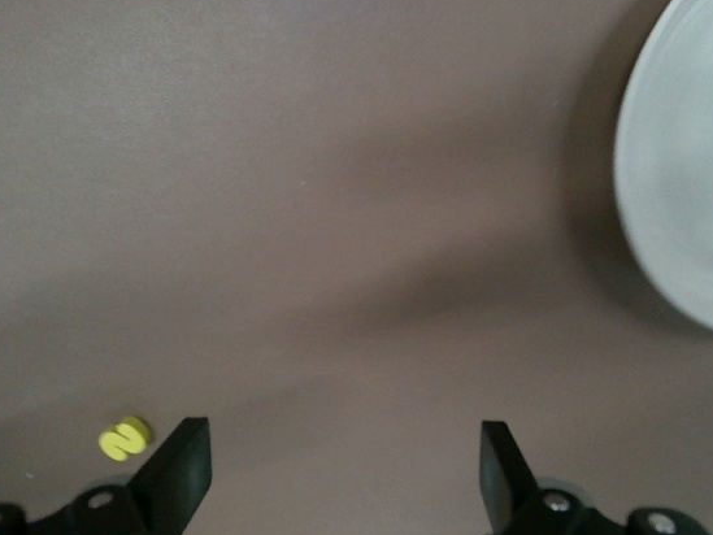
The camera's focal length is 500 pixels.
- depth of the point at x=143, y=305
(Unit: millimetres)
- 269 mm
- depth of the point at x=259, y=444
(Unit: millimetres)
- 295 mm
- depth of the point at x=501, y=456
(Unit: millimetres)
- 126 mm
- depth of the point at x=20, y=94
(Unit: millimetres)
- 236 mm
